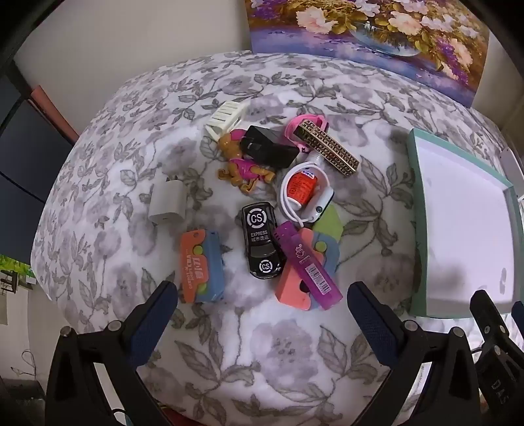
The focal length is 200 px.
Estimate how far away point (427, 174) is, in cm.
19.3
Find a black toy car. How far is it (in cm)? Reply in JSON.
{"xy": [266, 259], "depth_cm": 17.5}
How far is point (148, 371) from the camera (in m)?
0.162
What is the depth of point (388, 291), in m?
0.163
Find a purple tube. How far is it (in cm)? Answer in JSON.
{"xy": [310, 269], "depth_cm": 15.3}
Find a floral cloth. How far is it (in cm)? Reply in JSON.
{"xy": [246, 358], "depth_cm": 16.1}
